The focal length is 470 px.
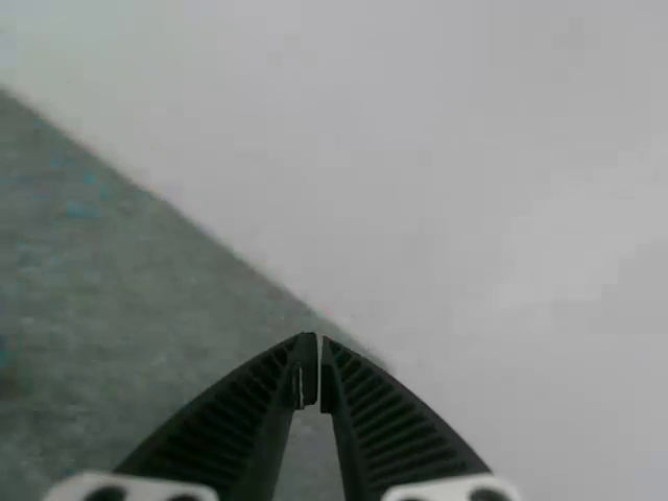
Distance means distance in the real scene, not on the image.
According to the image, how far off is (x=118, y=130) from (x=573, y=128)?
441mm

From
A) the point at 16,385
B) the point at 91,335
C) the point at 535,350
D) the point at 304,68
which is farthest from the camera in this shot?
the point at 535,350

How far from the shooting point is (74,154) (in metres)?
0.443

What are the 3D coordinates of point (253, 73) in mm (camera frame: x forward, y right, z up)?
(433, -83, 163)

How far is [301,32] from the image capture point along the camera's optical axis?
0.408m

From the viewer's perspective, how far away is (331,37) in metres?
0.409

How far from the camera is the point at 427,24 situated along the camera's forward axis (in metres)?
0.398

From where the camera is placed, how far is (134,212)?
46.2 centimetres

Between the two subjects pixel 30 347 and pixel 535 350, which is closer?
pixel 30 347

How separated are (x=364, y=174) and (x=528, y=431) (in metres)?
0.442

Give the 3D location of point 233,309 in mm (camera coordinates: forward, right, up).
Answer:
(492, -115, -61)

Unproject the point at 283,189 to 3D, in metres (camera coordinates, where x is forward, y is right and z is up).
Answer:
(0.511, -0.066, 0.067)

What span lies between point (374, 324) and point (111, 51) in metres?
0.423

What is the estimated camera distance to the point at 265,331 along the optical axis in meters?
0.510

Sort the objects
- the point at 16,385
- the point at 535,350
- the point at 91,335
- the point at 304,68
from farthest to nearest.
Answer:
the point at 535,350 > the point at 304,68 > the point at 91,335 > the point at 16,385

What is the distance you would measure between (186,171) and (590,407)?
1.898 ft

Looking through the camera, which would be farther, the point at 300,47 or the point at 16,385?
the point at 300,47

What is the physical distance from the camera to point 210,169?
0.497 metres

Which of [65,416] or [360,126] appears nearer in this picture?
[65,416]

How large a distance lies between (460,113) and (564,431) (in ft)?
1.550

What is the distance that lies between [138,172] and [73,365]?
0.728ft

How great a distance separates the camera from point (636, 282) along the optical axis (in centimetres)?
51.5

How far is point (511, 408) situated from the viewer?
0.639 m
